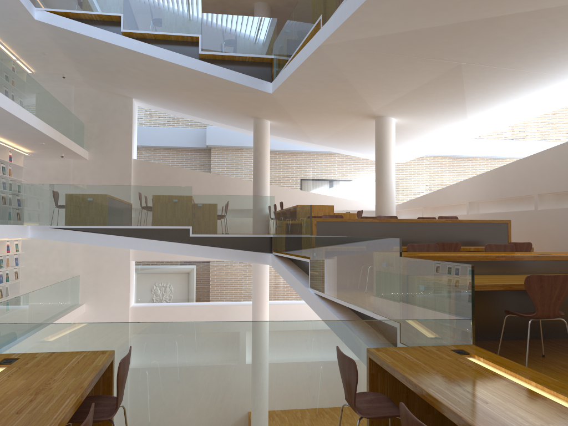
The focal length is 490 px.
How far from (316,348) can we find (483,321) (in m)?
2.03

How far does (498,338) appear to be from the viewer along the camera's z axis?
454 cm

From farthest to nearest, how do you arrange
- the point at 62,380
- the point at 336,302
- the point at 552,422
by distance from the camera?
the point at 336,302 → the point at 62,380 → the point at 552,422

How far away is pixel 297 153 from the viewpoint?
14663 mm

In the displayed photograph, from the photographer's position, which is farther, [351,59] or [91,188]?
[91,188]

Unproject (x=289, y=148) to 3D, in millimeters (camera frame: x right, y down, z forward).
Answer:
(157, -1922, 14631)

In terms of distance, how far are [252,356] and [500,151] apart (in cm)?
794

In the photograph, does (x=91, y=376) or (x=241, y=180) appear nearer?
(x=91, y=376)

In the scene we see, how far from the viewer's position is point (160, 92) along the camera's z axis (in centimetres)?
1215

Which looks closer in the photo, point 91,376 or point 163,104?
point 91,376

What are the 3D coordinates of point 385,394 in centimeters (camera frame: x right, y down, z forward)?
(66, 119, 321)

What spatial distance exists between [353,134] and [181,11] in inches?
203

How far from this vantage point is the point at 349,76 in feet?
26.1

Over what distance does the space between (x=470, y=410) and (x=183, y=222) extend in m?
7.85

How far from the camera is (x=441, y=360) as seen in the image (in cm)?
294

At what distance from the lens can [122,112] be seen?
44.5 ft

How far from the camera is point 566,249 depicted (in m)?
7.58

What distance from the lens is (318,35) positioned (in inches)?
266

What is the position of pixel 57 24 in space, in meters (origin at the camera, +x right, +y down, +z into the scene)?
(-4.26, -3.55, 9.25)

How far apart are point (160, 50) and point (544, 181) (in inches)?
288

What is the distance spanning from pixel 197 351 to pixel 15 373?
105cm

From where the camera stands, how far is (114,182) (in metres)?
13.5

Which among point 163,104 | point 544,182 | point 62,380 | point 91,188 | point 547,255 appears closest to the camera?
point 62,380
